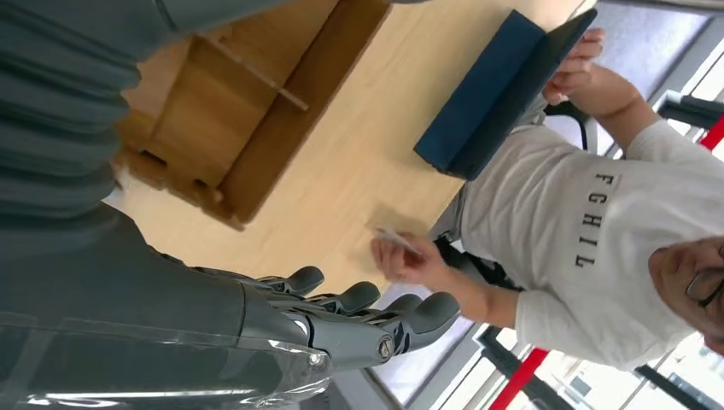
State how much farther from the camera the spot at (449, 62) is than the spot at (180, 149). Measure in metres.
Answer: by 0.213 meters
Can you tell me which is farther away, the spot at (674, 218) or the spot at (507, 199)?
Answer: The more distant is the spot at (507, 199).
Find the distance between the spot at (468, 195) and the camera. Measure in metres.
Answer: Looks like 0.824 meters.
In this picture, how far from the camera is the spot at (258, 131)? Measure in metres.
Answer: It's roughly 0.297 meters from the lens.
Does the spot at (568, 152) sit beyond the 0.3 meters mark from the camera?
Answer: Yep
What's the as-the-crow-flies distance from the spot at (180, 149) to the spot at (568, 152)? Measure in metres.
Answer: That's roughly 0.712 meters.
